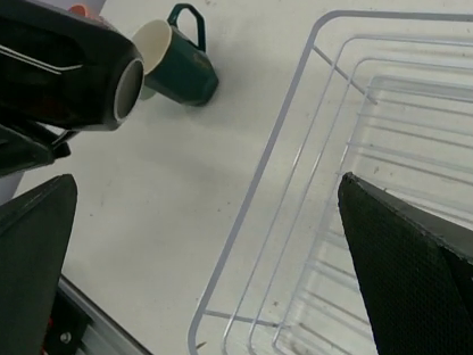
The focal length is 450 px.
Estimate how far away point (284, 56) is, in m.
0.548
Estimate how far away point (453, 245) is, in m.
0.083
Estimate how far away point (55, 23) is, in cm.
27.9
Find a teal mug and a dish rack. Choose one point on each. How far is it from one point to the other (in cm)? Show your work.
Teal mug: at (180, 72), depth ~ 53.8 cm
Dish rack: at (434, 106), depth ~ 41.1 cm
Offset across the image ~ 24.7 cm
Depth offset = 53.8 - 41.1 = 12.7 cm
Straight-line distance = sqrt(offset across the image**2 + depth offset**2) = sqrt(24.7**2 + 12.7**2) = 27.8 cm
